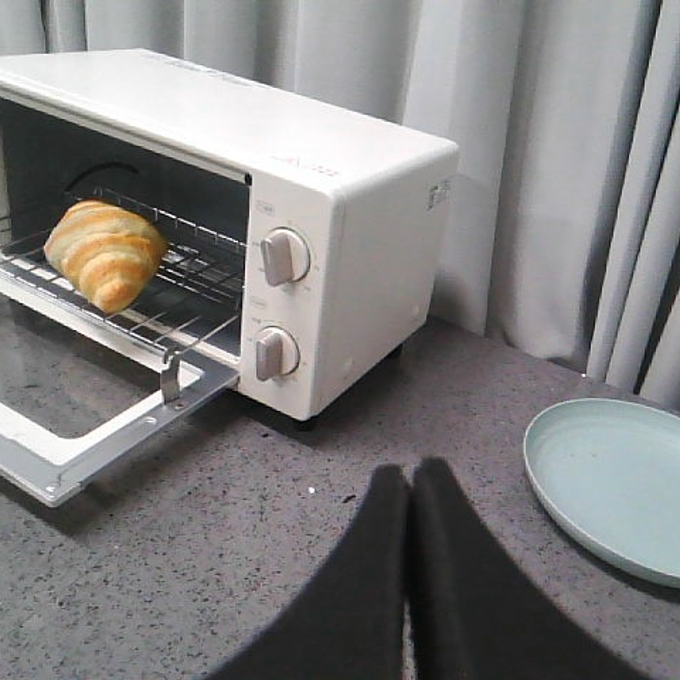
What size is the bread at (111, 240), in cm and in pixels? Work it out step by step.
Real size ≈ 7.2 cm
Edges: (75, 288), (132, 214)
Size in pixels = √((132 − 75)² + (288 − 214)²) = 93 px
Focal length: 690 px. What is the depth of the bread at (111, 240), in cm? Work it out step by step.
Depth = focal length × real size ÷ size in pixels = 690 × 7.2 ÷ 93 = 53.4 cm
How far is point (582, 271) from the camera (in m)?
0.689
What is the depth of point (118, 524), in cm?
43.4
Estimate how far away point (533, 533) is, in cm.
49.1
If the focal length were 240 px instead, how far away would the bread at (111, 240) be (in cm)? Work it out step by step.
Depth = focal length × real size ÷ size in pixels = 240 × 7.2 ÷ 93 = 18.6 cm
